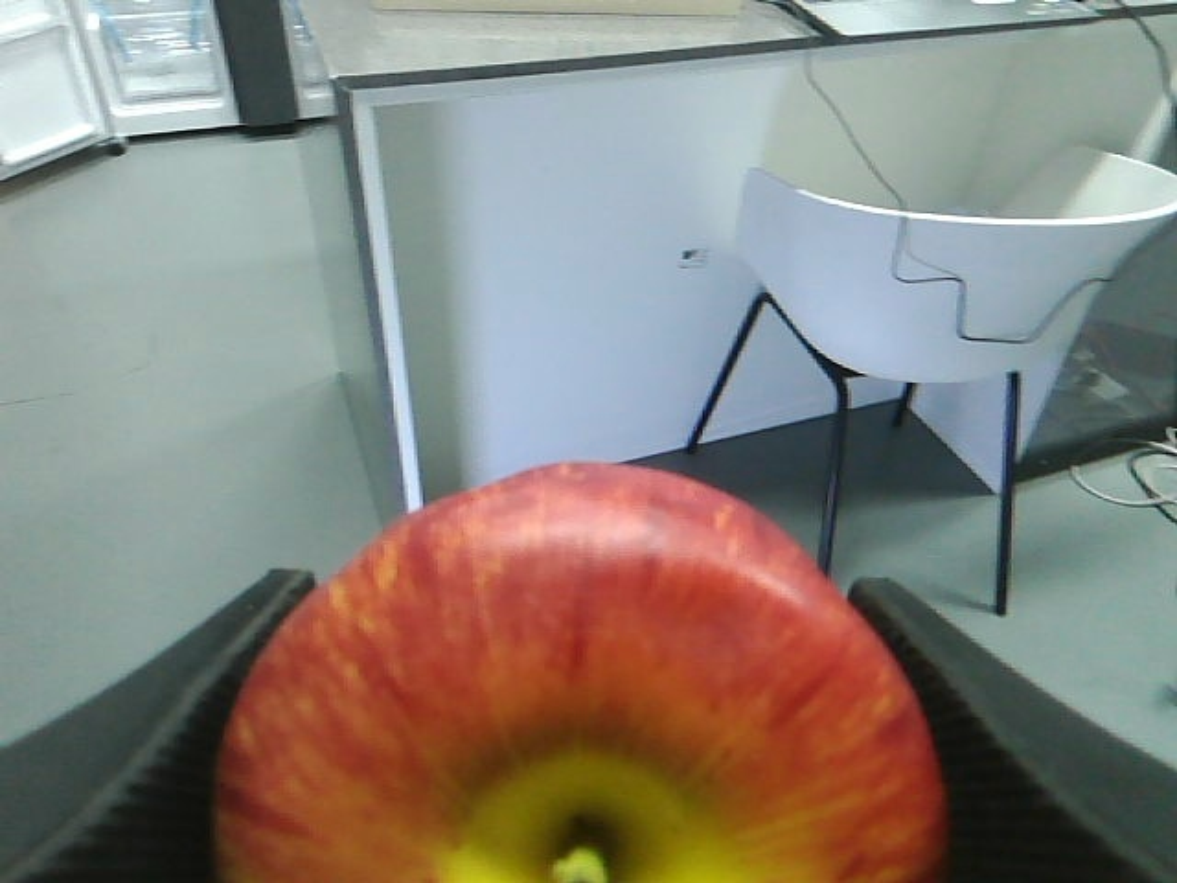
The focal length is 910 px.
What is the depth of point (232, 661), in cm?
9.5
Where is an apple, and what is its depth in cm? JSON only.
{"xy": [582, 672], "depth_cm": 8.5}
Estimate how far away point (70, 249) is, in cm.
240.7
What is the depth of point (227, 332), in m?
2.147
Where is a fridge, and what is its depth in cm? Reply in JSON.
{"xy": [100, 74], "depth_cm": 271.2}
